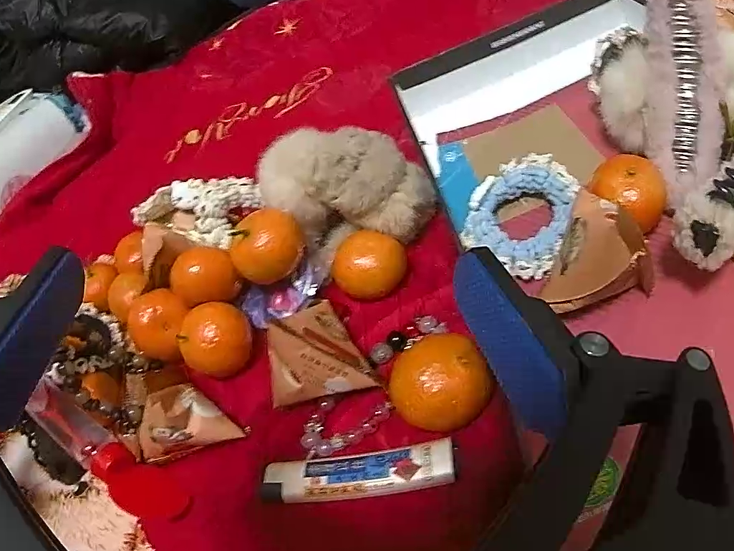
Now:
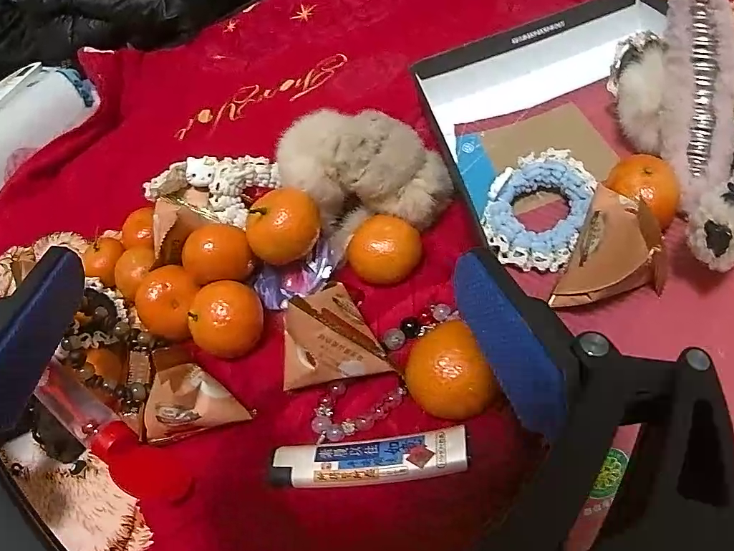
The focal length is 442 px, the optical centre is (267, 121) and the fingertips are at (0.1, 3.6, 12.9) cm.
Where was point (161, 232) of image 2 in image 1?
[149, 257]
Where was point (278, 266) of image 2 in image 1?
[265, 286]
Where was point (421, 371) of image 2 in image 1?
[404, 386]
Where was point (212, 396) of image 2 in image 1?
[204, 415]
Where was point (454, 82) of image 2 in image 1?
[435, 91]
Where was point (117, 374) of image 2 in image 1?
[114, 396]
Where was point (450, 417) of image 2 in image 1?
[437, 429]
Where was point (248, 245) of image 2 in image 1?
[233, 266]
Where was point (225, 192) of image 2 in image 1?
[210, 214]
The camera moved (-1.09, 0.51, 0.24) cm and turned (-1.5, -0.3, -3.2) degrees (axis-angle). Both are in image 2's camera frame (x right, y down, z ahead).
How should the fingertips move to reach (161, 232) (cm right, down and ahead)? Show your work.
Match in image 1: (149, 257)
Lens distortion: too large to triangulate
Depth ~ 23.8 cm
Right of the camera ~ -6.0 cm
Down from the camera ~ 6.2 cm
Offset = (right, down, depth) - fingertips = (-6.0, 6.2, 23.8) - (0.1, 3.6, 12.9) = (-6.1, 2.6, 10.9) cm
Between the fingers? no
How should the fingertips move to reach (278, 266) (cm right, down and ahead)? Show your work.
Match in image 1: (265, 286)
Lens distortion: too large to triangulate
Depth ~ 22.6 cm
Right of the camera ~ 0.6 cm
Down from the camera ~ 7.7 cm
Offset = (right, down, depth) - fingertips = (0.6, 7.7, 22.6) - (0.1, 3.6, 12.9) = (0.5, 4.1, 9.7) cm
Between the fingers? no
